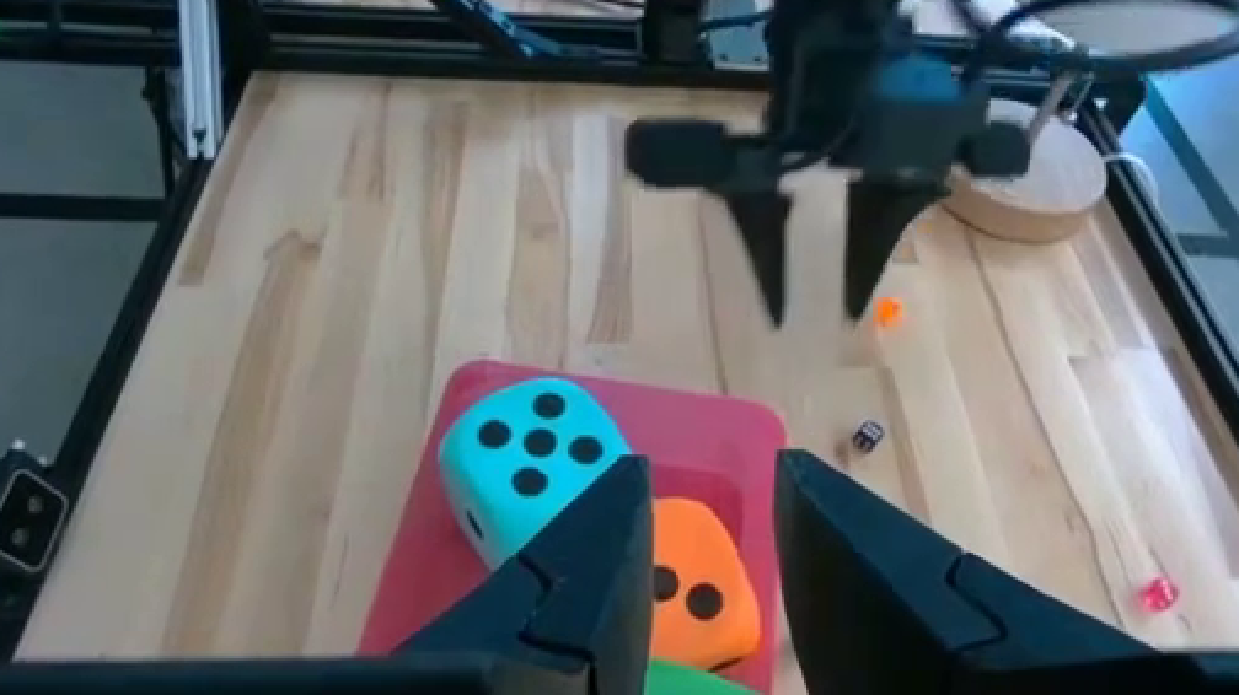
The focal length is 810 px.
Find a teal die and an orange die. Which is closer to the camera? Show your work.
Teal die: pixel (534, 440), depth ≈ 39.9 cm
Orange die: pixel (709, 607), depth ≈ 35.9 cm
Depths: 35.9 < 39.9
Closer: orange die
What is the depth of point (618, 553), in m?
0.07
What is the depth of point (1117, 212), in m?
0.66
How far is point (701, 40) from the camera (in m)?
0.70
